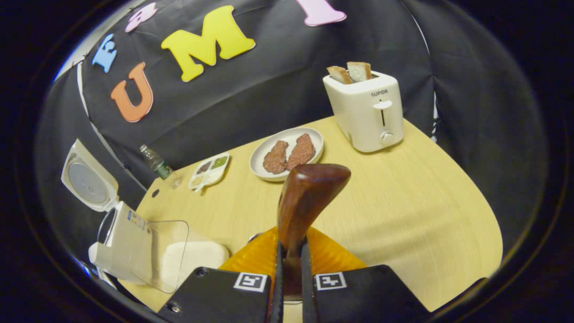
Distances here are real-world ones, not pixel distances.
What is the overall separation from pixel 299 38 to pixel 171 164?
36.24 inches

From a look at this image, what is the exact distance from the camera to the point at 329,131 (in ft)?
1.54

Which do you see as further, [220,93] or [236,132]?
[236,132]

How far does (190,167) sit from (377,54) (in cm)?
94.6

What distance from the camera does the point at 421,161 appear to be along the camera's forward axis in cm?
25.2

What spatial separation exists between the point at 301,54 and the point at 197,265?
764 millimetres

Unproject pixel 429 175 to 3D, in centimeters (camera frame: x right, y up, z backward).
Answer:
(25.0, -2.8, -22.3)

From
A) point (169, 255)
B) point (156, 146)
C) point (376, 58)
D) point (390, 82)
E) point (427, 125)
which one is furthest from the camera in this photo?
point (156, 146)

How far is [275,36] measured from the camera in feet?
1.55

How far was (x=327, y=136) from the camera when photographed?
453mm

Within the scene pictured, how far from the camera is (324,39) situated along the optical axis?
471 millimetres

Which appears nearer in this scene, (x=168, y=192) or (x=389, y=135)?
(x=389, y=135)

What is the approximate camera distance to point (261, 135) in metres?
0.72

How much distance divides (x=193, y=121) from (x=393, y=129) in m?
0.75

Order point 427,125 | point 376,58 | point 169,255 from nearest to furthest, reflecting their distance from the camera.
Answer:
point 169,255 → point 376,58 → point 427,125

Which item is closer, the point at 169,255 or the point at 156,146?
the point at 169,255

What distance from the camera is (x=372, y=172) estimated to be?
294mm

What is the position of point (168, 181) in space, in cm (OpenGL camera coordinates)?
(-45.3, -8.8, -53.7)

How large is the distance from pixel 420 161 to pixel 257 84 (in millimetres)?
604

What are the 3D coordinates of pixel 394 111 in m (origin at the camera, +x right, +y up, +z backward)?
(0.199, 0.105, -0.257)

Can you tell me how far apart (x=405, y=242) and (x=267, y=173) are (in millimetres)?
329

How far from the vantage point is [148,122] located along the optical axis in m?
0.63

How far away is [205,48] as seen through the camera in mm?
483
